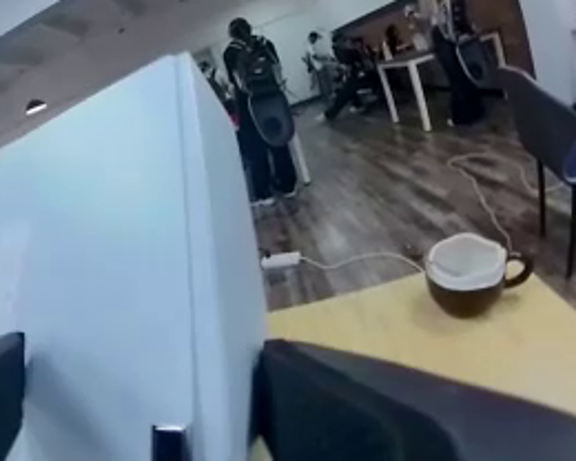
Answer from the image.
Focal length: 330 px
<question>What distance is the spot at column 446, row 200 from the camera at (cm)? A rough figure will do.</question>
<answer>231 cm</answer>
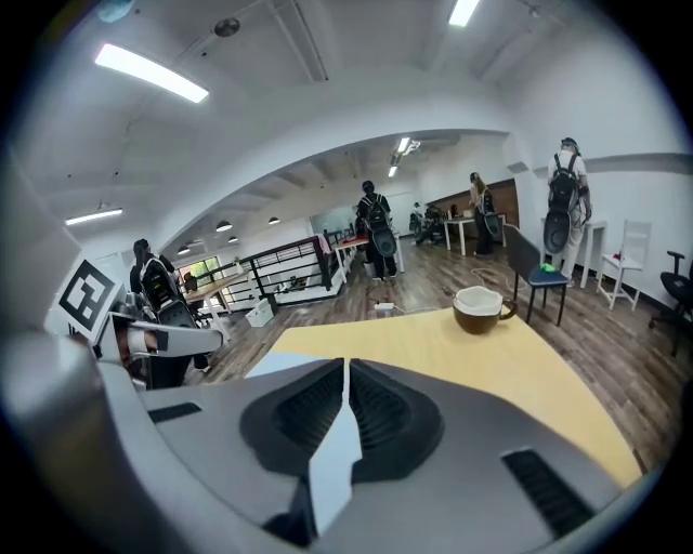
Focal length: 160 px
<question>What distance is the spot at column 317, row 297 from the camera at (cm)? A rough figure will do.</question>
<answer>268 cm</answer>
